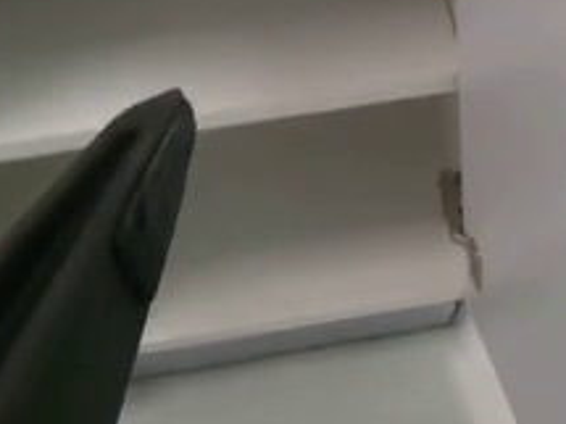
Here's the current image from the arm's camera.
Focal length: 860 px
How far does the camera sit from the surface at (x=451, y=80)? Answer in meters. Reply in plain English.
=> From where the picture was taken, the surface at (x=451, y=80) is about 0.560 meters away.
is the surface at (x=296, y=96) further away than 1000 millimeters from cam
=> no
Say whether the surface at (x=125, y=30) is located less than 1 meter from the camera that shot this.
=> yes
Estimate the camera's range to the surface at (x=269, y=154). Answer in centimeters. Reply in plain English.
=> Seen from the camera, the surface at (x=269, y=154) lies at a depth of 89.0 centimeters.
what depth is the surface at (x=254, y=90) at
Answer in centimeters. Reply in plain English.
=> The distance from the camera to the surface at (x=254, y=90) is 57.9 centimeters.
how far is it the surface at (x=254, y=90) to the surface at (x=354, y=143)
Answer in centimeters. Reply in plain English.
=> The vector from the surface at (x=254, y=90) to the surface at (x=354, y=143) has a length of 30.8 centimeters.
